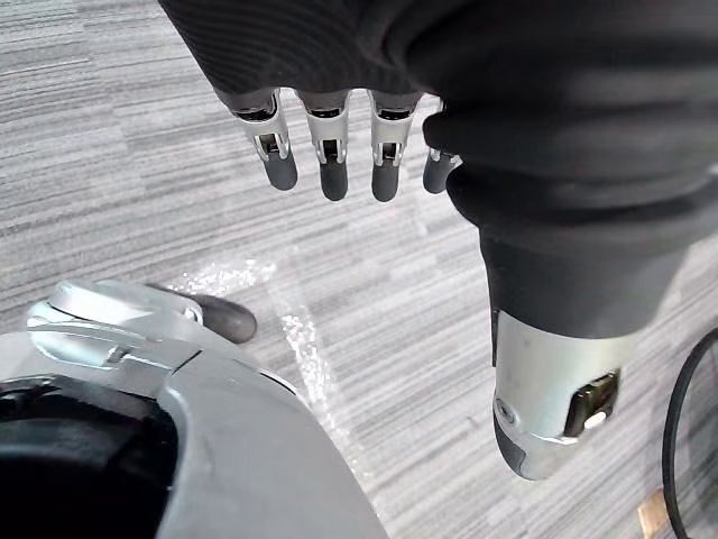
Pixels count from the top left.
How far does pixel <603, 321> lie from the point of view of this shot in cm? Leave out the unit. Answer: 6.5
Straight-line distance, pixel <444, 395> to pixel <156, 219> in cm? Leave out the unit. Answer: 56.2
What distance separates pixel <444, 395> from the camera in cm? Leave out the unit. Answer: 63.9
camera distance: pixel <415, 26> less than pixel <214, 38>? (Y/N) Answer: Y.
Please tell me the depth of pixel <157, 112> as seen from the camera. Answer in cm. Leave out the unit. Answer: 48.6
Does pixel <156, 219> fall at a range of less than 120 cm from the camera? (Y/N) Answer: Y.
Depth estimate for pixel <60, 218>, please. Answer in cm. Leave out the unit. Answer: 45.0
Please give distance of pixel <60, 218> from pixel <157, 112>. Answer in cm. Leave out the unit. Answer: 19.5
